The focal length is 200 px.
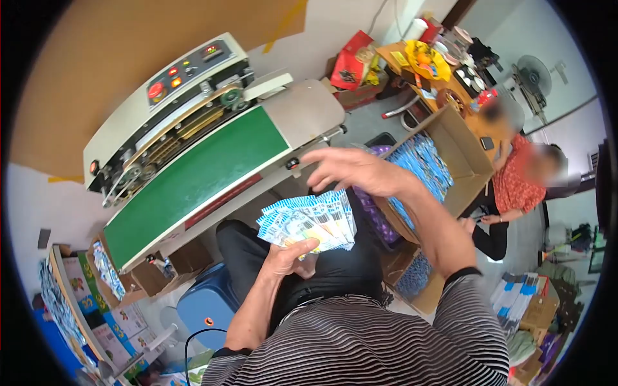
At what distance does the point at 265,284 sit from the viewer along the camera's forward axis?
33.7cm

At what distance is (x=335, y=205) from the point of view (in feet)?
0.899

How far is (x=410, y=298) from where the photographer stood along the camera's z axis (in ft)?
2.545

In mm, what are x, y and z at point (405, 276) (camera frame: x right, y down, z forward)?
(465, 434, 826)

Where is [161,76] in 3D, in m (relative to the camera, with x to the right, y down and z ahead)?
(-0.354, -0.266, 0.305)

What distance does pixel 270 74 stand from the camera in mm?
400

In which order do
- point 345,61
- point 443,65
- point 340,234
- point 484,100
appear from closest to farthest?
1. point 340,234
2. point 484,100
3. point 443,65
4. point 345,61

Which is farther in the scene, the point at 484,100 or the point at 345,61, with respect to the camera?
the point at 345,61

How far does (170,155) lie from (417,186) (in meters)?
0.535

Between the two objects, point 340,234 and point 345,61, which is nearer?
point 340,234

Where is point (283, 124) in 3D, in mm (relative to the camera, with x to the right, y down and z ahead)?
(-62, -144, 423)

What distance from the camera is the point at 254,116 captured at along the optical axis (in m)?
0.450

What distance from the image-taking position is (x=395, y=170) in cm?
25.3

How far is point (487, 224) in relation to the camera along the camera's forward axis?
3.098 feet

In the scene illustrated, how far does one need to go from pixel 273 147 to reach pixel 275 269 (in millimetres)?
266

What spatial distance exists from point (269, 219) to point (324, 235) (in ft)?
0.299

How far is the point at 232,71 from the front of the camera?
1.175 ft

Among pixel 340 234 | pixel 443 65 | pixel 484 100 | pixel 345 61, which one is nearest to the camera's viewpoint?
pixel 340 234

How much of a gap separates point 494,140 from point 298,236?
1134 millimetres

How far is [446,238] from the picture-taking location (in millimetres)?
256

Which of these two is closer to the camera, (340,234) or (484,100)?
(340,234)

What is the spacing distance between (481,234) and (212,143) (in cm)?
159.2

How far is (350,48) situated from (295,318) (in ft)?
3.667
